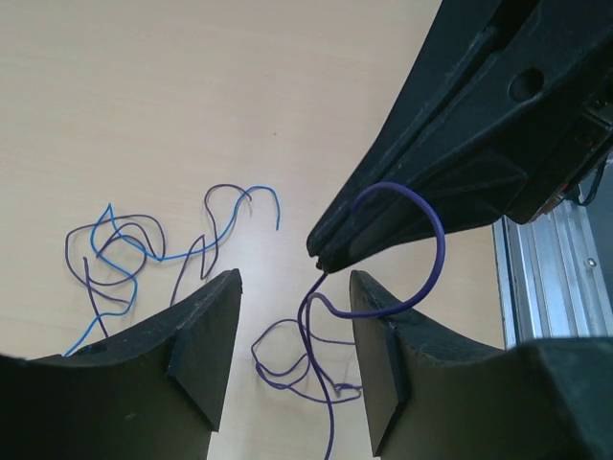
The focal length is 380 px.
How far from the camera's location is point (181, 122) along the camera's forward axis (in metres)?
0.411

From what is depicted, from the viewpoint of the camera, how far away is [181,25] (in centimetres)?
48.5

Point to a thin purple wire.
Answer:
[441, 243]

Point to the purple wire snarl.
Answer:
(288,382)

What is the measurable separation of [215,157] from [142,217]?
0.097 meters

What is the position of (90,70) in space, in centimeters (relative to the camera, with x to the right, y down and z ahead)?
(-25.3, -19.0, 42.8)

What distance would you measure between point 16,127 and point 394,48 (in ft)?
1.535

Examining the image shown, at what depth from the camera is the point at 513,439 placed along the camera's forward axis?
37 mm

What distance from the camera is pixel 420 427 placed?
63mm

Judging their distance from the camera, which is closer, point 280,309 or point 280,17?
point 280,309

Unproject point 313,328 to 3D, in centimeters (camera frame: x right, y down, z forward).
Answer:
(0.4, 8.1, 32.7)

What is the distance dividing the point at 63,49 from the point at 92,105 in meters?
0.100

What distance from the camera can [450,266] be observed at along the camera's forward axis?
1.226 feet

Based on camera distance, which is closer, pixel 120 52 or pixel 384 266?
pixel 384 266

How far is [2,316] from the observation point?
298 millimetres

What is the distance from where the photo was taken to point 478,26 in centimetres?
10.5

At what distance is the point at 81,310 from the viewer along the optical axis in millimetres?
308

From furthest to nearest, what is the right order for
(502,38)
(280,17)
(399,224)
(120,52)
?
(280,17)
(120,52)
(399,224)
(502,38)

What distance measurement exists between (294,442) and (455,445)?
269 mm
